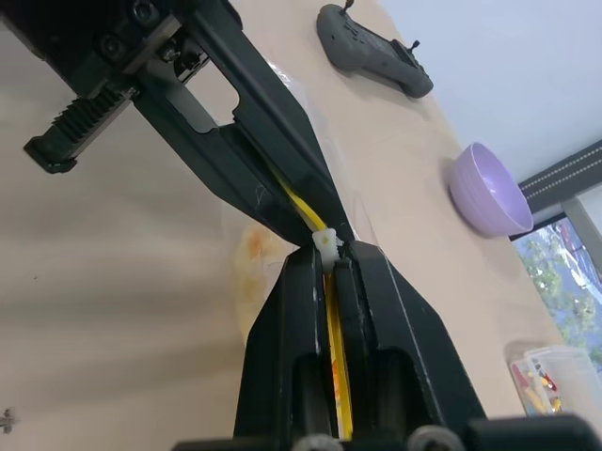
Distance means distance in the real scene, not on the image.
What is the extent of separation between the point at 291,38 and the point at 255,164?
0.309 meters

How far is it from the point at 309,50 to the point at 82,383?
35.1cm

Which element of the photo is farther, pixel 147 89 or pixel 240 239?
pixel 240 239

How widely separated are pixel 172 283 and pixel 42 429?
68 millimetres

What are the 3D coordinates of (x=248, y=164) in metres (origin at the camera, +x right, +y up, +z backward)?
(-0.013, 0.017, -0.101)

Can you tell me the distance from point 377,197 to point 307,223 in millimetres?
223

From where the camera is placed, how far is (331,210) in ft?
0.327

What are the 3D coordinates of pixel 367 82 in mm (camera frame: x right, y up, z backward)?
(80, 167, -428)

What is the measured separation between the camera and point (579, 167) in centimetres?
62.6

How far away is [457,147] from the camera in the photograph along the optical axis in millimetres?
531

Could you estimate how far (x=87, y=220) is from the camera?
15.6 cm

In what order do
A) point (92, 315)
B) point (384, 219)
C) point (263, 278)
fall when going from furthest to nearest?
point (384, 219)
point (263, 278)
point (92, 315)

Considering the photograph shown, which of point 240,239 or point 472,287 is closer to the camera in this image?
point 240,239

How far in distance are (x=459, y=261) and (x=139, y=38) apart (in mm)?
339

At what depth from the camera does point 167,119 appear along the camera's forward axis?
0.106 meters

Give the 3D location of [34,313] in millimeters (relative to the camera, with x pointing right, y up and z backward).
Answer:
(-93, -31, -129)

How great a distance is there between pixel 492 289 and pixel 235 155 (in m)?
0.354

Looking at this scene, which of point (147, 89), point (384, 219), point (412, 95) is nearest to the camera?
point (147, 89)

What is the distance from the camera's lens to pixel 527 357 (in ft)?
1.069

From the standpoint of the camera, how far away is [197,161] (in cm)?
10.7

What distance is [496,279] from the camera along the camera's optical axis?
1.283 feet

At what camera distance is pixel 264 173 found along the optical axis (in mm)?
101

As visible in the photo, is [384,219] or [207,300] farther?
[384,219]
